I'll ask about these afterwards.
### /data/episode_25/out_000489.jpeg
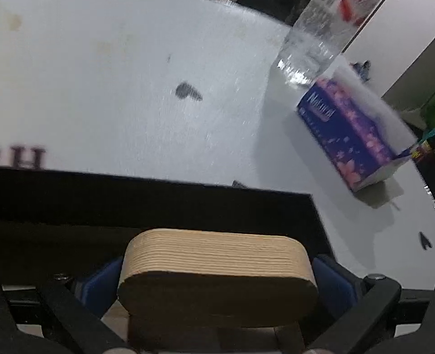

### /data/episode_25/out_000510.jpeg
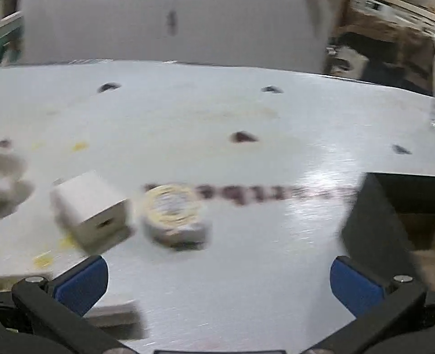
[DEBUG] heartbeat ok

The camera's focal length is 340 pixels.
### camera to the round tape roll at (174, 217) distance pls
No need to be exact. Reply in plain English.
From the lens, the round tape roll at (174, 217) is about 0.26 m away.

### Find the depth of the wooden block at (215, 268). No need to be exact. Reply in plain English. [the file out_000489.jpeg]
Relative to the camera, the wooden block at (215, 268) sits at a depth of 0.11 m.

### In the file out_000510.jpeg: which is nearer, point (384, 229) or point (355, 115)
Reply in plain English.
Between point (384, 229) and point (355, 115), the one that comes first in depth is point (384, 229).

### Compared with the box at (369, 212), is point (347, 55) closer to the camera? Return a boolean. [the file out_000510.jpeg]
False

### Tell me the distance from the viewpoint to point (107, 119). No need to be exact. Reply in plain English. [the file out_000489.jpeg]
Relative to the camera, point (107, 119) sits at a depth of 0.25 m.

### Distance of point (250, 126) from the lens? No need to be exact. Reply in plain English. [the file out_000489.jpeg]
The distance from the camera to point (250, 126) comes out to 0.33 m.

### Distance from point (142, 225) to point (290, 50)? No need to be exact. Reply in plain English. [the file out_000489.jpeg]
A string stretched from point (290, 50) to point (142, 225) would measure 0.33 m.

